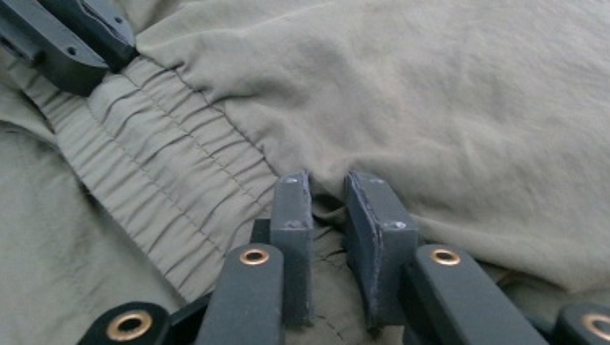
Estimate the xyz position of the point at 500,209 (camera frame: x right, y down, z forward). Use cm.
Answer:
(5.2, 1.0, 9.4)

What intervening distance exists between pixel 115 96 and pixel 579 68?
6.51 inches

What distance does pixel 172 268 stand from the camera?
0.095 meters

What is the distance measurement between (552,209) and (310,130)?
0.249 ft

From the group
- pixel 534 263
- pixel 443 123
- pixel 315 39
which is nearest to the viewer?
pixel 534 263

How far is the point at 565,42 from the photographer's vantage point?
123 mm

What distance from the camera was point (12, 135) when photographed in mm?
162

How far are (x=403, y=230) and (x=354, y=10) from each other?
109 millimetres

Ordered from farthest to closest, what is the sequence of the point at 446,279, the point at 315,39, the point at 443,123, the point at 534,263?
the point at 315,39 > the point at 443,123 > the point at 534,263 > the point at 446,279

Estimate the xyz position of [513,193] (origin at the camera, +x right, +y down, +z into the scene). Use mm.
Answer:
(55, 6, 94)

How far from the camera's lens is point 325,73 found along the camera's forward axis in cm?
13.1

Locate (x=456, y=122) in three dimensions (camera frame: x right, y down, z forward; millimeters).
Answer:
(47, -15, 109)

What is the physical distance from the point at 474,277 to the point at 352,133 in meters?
0.067

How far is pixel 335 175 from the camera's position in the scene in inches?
4.33

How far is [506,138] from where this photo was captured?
0.100 meters

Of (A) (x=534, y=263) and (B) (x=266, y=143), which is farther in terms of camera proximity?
(B) (x=266, y=143)

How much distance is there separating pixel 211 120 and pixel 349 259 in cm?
7.5

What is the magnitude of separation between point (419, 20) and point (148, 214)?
0.410ft

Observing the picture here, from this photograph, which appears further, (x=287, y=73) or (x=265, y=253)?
(x=287, y=73)

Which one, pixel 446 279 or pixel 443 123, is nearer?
pixel 446 279

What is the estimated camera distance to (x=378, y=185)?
0.302 ft

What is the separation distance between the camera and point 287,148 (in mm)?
121

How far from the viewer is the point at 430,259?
2.66 inches
